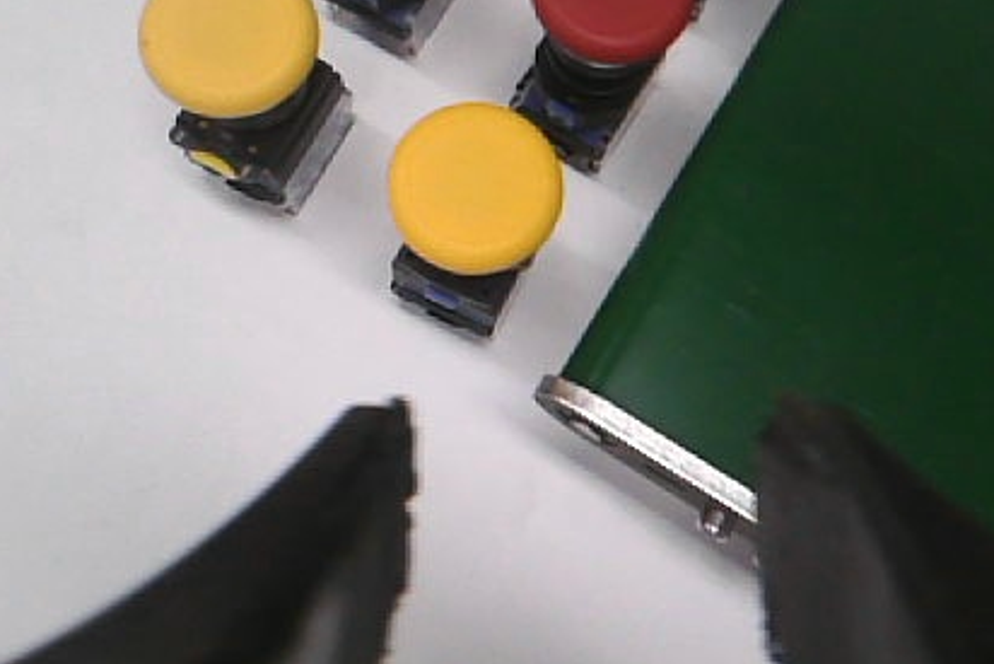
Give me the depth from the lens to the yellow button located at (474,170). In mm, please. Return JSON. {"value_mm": 253}
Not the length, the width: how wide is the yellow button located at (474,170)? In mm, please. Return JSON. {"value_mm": 37}
